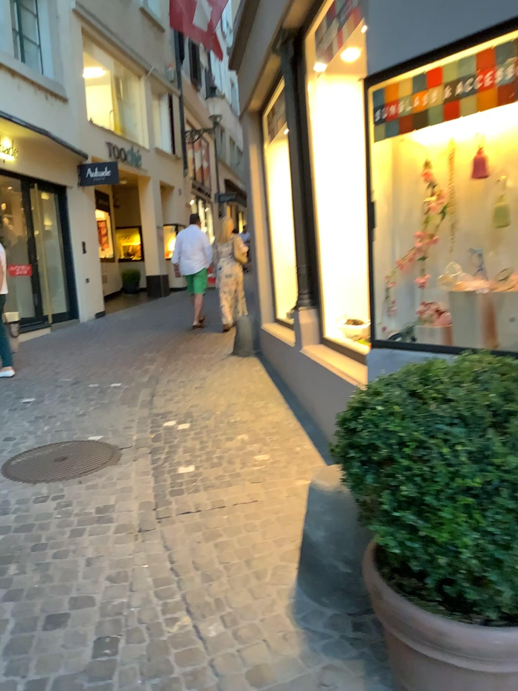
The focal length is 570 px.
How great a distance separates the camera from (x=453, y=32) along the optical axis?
1785 millimetres

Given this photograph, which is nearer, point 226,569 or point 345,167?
point 226,569

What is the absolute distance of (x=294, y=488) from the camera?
3102mm

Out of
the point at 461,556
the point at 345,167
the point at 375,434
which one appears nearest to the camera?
the point at 461,556

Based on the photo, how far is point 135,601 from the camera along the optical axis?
2.19m

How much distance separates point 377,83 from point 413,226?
1.71 ft

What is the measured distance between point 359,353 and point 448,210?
1.67 meters

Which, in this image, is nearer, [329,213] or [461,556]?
[461,556]

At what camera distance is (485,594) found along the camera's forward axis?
48.3 inches

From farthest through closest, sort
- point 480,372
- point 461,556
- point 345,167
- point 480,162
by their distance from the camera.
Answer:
1. point 345,167
2. point 480,162
3. point 480,372
4. point 461,556

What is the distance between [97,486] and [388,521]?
2.40 m

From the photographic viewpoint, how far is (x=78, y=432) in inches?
166

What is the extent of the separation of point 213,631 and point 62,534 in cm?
106

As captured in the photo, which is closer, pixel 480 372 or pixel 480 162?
pixel 480 372

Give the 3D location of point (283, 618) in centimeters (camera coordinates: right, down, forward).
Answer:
(9, 100, 204)

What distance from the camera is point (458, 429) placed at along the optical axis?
1.24m

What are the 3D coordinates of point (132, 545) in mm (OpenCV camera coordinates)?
(-572, 944, 2611)

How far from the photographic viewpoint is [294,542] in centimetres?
256

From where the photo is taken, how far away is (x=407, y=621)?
1346 millimetres

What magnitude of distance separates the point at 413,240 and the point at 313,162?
2.31 meters

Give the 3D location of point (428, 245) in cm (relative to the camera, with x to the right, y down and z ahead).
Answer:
(63, -34, 210)

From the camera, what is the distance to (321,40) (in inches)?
152

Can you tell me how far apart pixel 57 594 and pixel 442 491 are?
1.74 meters
